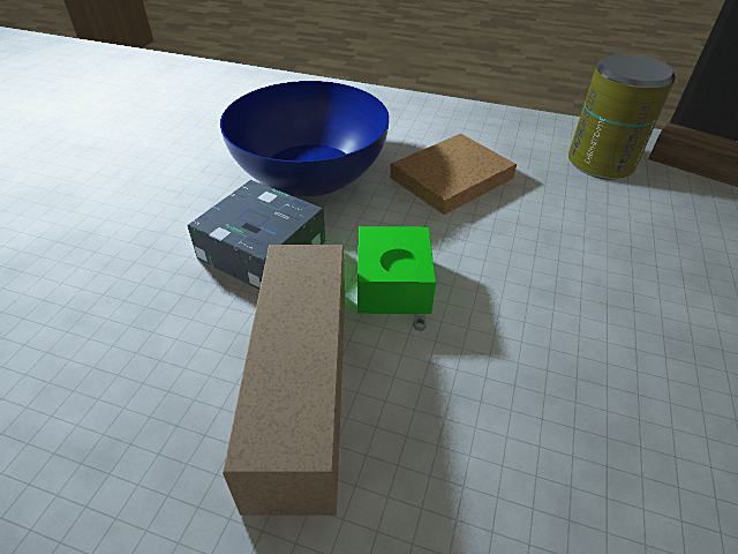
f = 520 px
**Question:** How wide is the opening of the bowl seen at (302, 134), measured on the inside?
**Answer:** 16.7 cm.

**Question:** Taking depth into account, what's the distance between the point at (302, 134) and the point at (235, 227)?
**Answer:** 21.4 cm.

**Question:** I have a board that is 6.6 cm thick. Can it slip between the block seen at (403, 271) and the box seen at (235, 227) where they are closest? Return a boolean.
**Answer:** False

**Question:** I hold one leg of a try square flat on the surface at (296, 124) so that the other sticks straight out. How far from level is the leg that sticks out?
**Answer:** 38°.

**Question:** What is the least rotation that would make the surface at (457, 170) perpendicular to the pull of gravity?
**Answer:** 0°.

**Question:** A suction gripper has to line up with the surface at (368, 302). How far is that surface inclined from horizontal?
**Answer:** 90°.

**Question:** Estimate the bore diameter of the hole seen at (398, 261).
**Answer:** 3.0 cm.

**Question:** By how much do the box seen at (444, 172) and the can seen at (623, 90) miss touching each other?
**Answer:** 7.5 cm.

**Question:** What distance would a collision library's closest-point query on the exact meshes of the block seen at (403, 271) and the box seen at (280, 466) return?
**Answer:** 1.1 cm.

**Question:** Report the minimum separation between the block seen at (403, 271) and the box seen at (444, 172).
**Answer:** 6.8 cm.

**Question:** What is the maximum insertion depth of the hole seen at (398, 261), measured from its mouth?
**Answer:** 0.6 cm.

